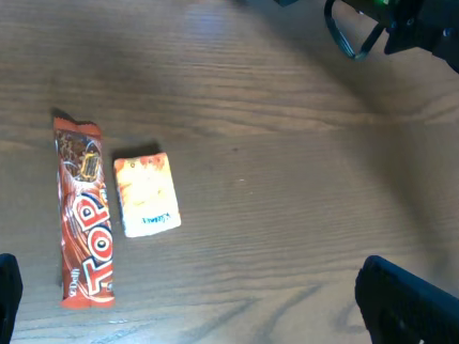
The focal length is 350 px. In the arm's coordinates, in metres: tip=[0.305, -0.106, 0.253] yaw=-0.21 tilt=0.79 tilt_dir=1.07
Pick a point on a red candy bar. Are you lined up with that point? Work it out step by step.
Red candy bar: at (83, 220)
Going straight down, the gripper lands at: (109, 261)
Error right in the picture: about -0.026 m
Error up in the picture: about 0.036 m
Picture right, in the arm's axes = (cos(yaw), sin(yaw)) = (cos(-0.21), sin(-0.21)) = (0.978, -0.208)
Picture up, in the arm's axes = (-sin(yaw), cos(yaw)) = (0.208, 0.978)
Move = error right * picture right + error up * picture up = -0.026 * (0.978, -0.208) + 0.036 * (0.208, 0.978) = (-0.018, 0.041) m
New position = tip + move = (0.305, -0.106) + (-0.018, 0.041) = (0.287, -0.065) m
Length of the move = sqrt((-0.018)^2 + 0.041^2) = 0.045 m
Lined up (within 0.02 m)? 0.045 >= 0.02, so no
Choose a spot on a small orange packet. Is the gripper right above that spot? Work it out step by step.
Small orange packet: at (147, 194)
Going straight down, the gripper lands at: (109, 261)
Error right in the picture: about 0.030 m
Error up in the picture: about 0.062 m
Picture right, in the arm's axes = (cos(yaw), sin(yaw)) = (cos(-0.21), sin(-0.21)) = (0.978, -0.208)
Picture up, in the arm's axes = (-sin(yaw), cos(yaw)) = (0.208, 0.978)
Move = error right * picture right + error up * picture up = 0.030 * (0.978, -0.208) + 0.062 * (0.208, 0.978) = (0.042, 0.054) m
New position = tip + move = (0.305, -0.106) + (0.042, 0.054) = (0.347, -0.052) m
Length of the move = sqrt(0.042^2 + 0.054^2) = 0.068 m
Lined up (within 0.02 m)? 0.068 >= 0.02, so no
